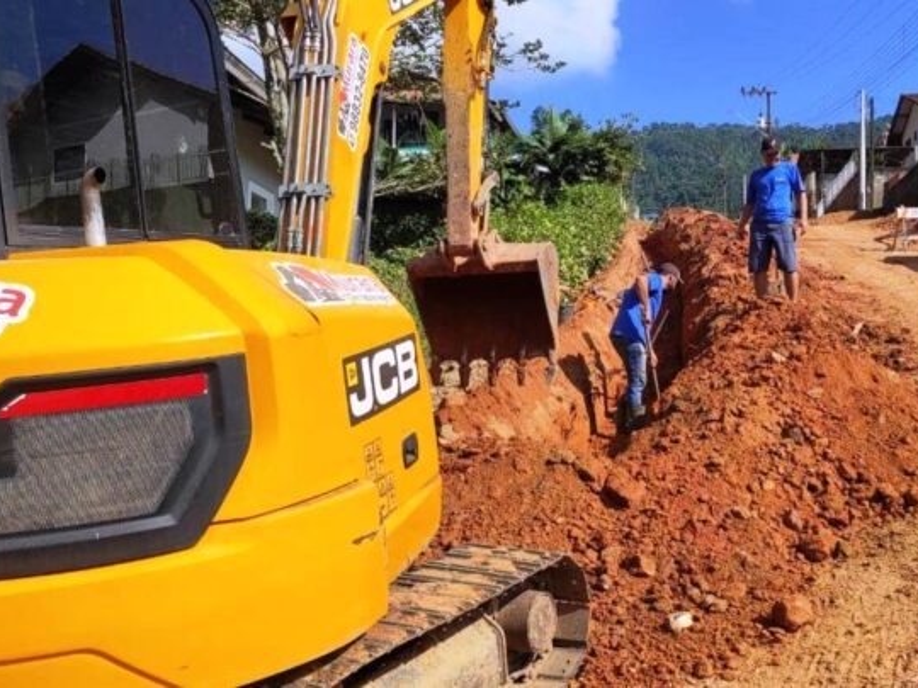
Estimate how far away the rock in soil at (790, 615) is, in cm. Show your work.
Opposite edges: (771, 614), (814, 614)
Real size ≈ 21.0 cm
Size in the image = 814 − 771 = 43 px
Focal length ≈ 1040 px
Depth = focal length × real size ÷ size in the image = 1040 × 21.0 ÷ 43 = 507.9 cm
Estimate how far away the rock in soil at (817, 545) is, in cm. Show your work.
Opposite edges: (797, 544), (838, 544)
Real size ≈ 22.1 cm
Size in the image = 838 − 797 = 41 px
Depth = focal length × real size ÷ size in the image = 1040 × 22.1 ÷ 41 = 560.6 cm
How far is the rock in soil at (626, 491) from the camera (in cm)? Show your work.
Opposite edges: (605, 478), (642, 501)
Real size ≈ 26.4 cm
Size in the image = √((642 − 605)² + (501 − 478)²) = 44 px
Depth = focal length × real size ÷ size in the image = 1040 × 26.4 ÷ 44 = 624.0 cm
